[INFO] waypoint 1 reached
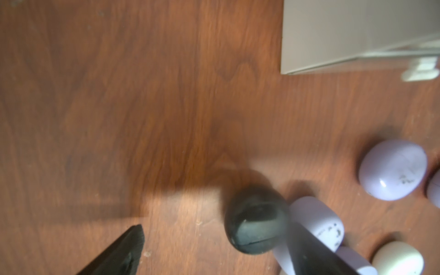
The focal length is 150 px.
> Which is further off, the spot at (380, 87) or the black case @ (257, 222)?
The spot at (380, 87).
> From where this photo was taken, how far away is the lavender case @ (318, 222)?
Around 10.7 cm.
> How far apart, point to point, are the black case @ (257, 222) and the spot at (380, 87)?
Around 13.9 cm.
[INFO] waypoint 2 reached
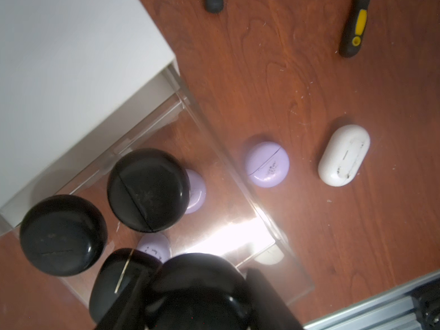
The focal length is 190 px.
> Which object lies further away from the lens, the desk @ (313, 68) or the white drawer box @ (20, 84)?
The desk.
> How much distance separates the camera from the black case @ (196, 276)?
Around 7.1 cm.
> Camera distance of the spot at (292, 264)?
Around 27.1 cm.
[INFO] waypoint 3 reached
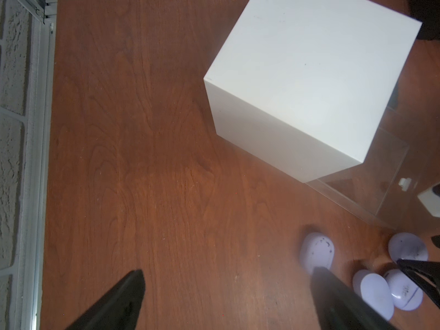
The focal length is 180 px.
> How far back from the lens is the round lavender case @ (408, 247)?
Around 25.3 cm.
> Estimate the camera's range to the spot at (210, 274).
Around 28.8 cm.
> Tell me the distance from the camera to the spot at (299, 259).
Around 27.8 cm.
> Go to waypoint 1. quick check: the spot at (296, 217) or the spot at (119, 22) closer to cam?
The spot at (119, 22).
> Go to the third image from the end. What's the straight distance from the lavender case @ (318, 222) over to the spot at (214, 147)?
Around 8.8 cm.
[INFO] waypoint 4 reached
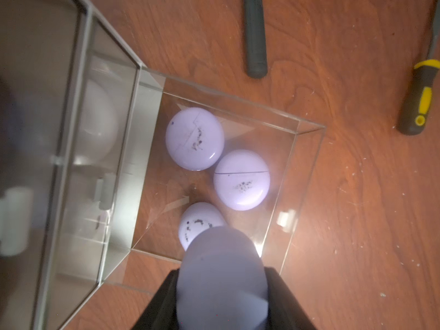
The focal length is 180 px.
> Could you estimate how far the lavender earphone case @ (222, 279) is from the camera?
Around 6.9 cm.
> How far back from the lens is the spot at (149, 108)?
Around 17.8 cm.
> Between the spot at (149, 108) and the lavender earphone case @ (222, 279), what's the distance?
Around 15.7 cm.
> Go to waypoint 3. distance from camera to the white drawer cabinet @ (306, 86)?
Around 17.6 cm.
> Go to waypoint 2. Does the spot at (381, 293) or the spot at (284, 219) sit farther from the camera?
The spot at (381, 293).
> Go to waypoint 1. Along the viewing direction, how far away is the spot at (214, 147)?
Around 10.5 cm.
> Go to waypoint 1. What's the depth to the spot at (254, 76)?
Around 9.8 cm.
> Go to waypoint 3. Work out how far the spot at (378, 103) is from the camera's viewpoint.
Around 16.8 cm.
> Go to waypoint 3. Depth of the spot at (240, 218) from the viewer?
Around 29.8 cm.
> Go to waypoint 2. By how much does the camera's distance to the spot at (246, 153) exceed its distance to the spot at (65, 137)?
Around 16.3 cm.
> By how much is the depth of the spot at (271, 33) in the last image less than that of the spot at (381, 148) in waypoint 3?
12.5 cm.
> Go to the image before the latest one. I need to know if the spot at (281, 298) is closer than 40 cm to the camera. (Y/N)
Y.
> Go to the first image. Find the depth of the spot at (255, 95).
Around 10.1 cm.
